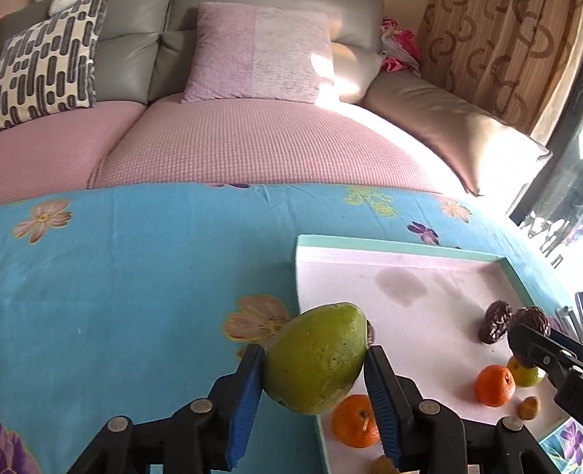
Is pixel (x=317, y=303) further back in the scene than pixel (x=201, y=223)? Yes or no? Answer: No
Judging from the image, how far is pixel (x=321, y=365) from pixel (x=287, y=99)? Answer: Approximately 0.708m
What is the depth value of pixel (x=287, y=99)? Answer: Approximately 0.681m
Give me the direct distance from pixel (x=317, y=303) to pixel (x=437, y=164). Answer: Approximately 0.509m
